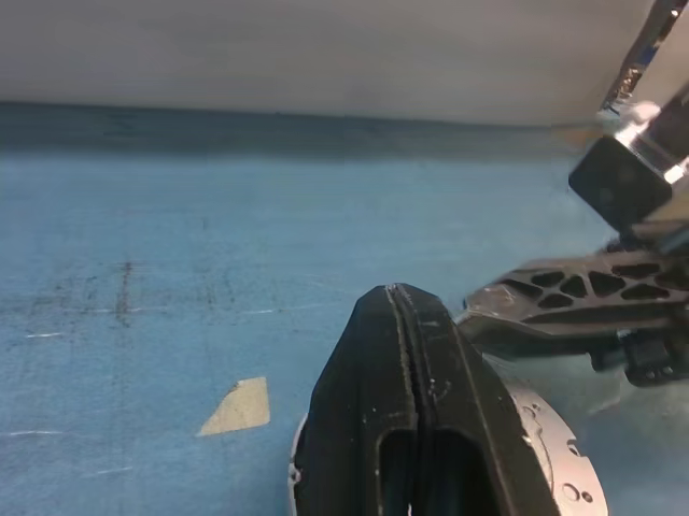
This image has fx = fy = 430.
(1) For this image, determine the depth of the small tan scrap at pixel (236, 404).
Solution: about 0.175 m
(2) Work out how far the surface at (447, 216) is from the camera's viewpoint.
Solution: about 0.346 m
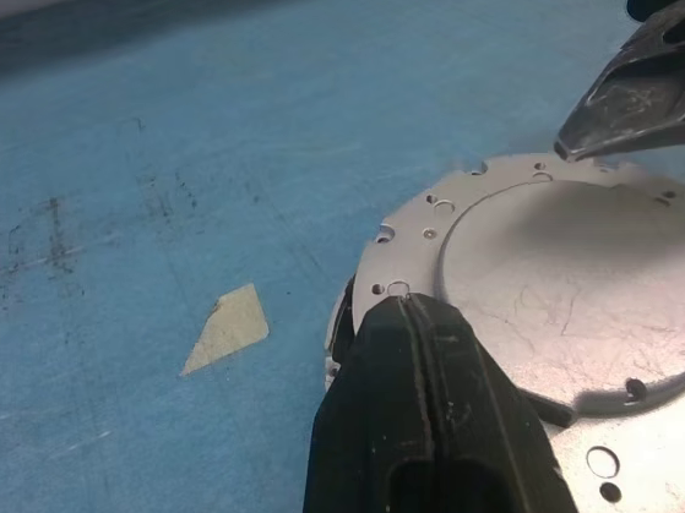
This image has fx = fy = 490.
(3) For this image, determine the depth of the surface at (547, 473).
Solution: about 0.057 m
(4) Work out how far the flat silver lid at pixel (572, 289) is from the camera's viewpoint.
Solution: about 0.099 m
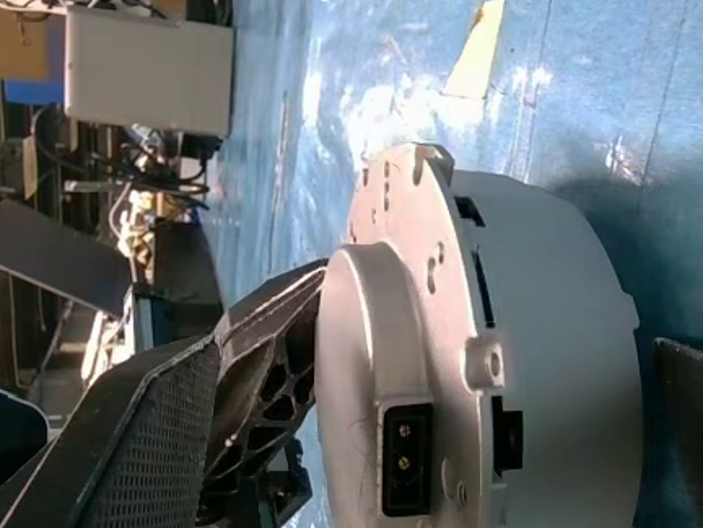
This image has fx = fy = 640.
(5) For this image, determine the depth of the housing at pixel (544, 378).
Solution: about 0.083 m
(6) Work out how far the surface at (482, 255) is from the camera's viewpoint.
Solution: about 0.089 m
